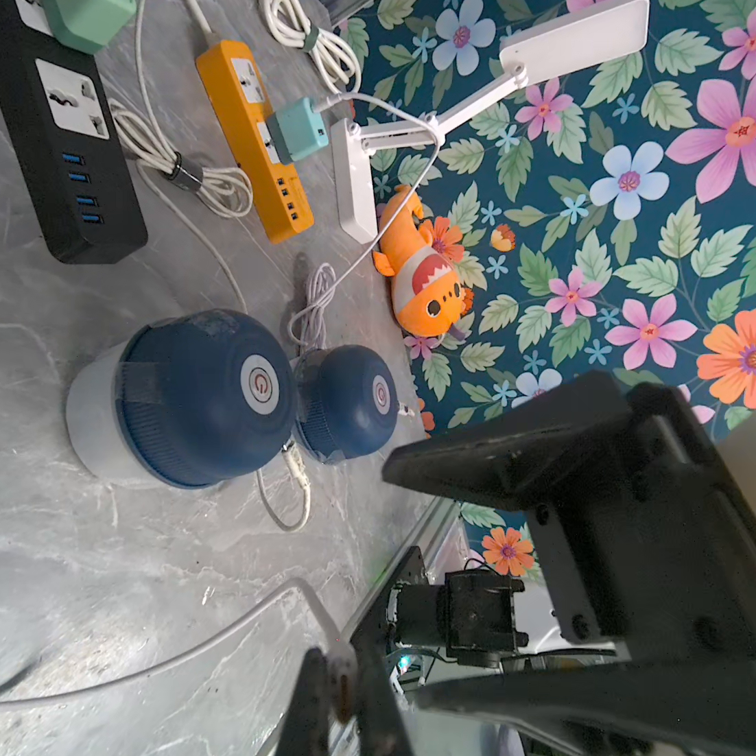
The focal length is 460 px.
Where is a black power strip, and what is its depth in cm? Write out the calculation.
Pixel: (42, 75)
Edge pixels: (10, 138), (107, 105)
Apparent size = √((107 - 10)² + (138 - 105)²) = 102 px
Physical size ≈ 5.7 cm
Depth = focal length × physical size / apparent size = 460 × 5.7 / 102 = 25.7 cm
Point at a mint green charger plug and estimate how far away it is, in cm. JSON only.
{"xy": [79, 21], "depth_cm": 25.0}
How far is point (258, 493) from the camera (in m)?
0.391
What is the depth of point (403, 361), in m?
0.720
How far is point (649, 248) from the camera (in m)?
0.633
